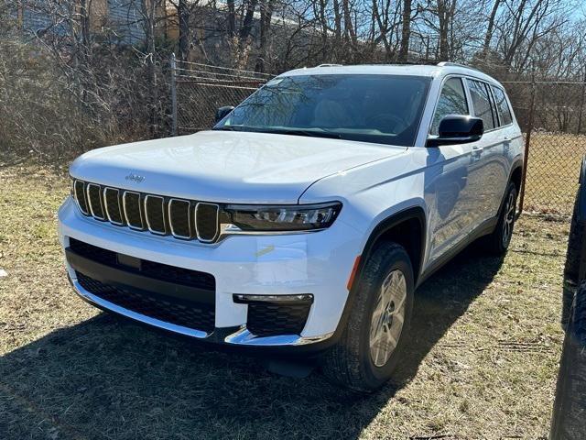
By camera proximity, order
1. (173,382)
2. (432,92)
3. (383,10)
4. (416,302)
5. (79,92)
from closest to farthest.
(173,382)
(432,92)
(416,302)
(79,92)
(383,10)

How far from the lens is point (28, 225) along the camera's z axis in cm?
605

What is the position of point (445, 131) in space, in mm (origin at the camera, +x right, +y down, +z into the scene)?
(983, -570, 3410)

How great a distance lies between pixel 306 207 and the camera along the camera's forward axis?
2.37 metres

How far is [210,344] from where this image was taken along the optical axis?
2494 mm

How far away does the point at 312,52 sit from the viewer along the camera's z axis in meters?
15.2

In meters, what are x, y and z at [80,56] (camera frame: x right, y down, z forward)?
(-4.55, -3.49, 11.30)

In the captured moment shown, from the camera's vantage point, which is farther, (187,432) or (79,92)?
(79,92)

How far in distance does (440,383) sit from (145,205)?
2.00 metres

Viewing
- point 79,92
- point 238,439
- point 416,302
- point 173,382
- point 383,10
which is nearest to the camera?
point 238,439

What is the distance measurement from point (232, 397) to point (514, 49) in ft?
91.6

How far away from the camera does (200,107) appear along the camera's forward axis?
10305 millimetres

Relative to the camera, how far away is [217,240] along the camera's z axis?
8.04 feet

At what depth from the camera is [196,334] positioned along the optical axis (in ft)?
8.30

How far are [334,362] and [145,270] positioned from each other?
3.51 ft

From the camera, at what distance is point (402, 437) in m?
2.67

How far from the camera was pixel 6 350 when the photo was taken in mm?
3357

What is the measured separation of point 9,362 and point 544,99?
52.6 ft

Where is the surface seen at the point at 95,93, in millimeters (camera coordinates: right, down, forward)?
(-4027, -2569, 10797)

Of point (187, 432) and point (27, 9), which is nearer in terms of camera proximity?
point (187, 432)

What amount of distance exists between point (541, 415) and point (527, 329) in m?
1.15

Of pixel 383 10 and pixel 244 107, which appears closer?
pixel 244 107

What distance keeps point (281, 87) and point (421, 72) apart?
3.75 ft
